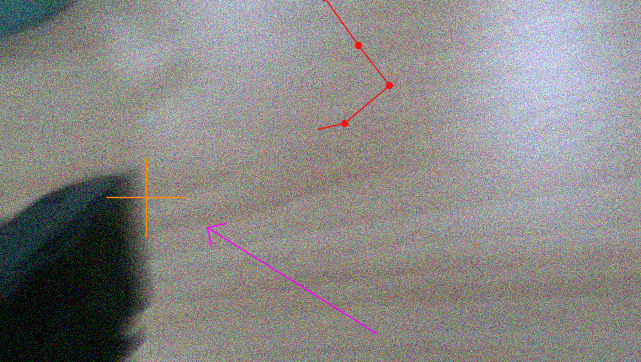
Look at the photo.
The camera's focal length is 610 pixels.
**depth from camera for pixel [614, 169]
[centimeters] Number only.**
17.3

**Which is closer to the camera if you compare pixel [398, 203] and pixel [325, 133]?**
pixel [398, 203]

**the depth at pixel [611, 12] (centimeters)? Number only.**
24.0

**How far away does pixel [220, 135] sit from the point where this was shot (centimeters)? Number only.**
22.5

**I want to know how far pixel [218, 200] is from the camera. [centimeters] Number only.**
19.7

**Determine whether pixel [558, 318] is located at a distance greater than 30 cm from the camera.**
nope

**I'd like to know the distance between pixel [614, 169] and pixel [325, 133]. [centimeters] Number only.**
9.5

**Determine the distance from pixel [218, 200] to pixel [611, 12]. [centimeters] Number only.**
17.5

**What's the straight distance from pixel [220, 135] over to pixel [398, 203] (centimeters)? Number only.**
7.7

